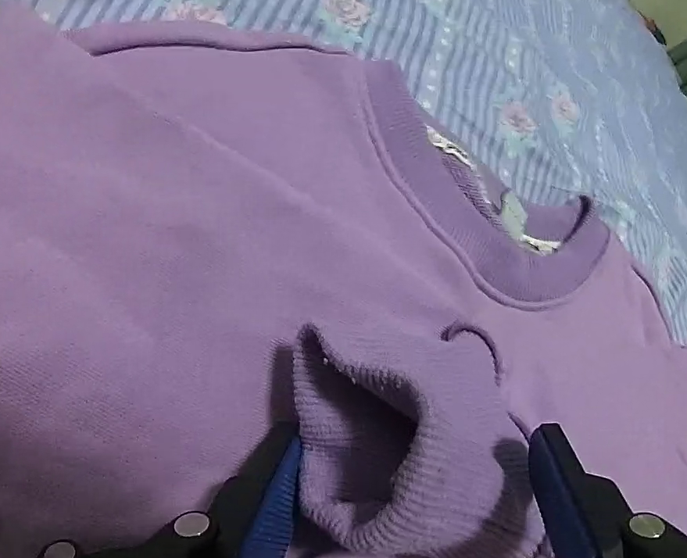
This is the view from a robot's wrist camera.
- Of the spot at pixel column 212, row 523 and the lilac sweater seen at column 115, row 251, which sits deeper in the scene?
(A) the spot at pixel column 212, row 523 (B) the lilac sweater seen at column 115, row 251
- B
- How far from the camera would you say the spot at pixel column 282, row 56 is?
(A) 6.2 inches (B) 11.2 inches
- A
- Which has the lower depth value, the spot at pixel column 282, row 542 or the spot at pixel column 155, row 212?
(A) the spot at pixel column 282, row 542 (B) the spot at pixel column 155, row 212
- A
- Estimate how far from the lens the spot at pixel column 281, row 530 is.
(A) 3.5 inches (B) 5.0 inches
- A
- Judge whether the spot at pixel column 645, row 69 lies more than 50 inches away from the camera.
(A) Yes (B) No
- B
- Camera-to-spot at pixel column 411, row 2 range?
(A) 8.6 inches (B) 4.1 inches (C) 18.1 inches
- A
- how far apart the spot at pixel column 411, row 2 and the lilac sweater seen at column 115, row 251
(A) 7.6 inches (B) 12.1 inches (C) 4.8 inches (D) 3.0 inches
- A
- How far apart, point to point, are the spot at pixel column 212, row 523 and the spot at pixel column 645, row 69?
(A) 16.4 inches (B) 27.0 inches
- B
